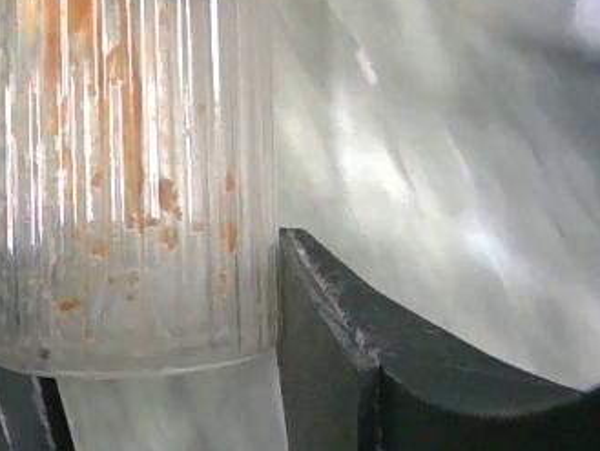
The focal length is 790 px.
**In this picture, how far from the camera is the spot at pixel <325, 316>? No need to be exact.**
Looks like 101 millimetres.

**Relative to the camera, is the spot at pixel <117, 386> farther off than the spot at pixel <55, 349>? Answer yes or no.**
Yes.

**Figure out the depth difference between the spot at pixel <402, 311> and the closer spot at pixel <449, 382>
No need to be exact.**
Looks like 25 millimetres.

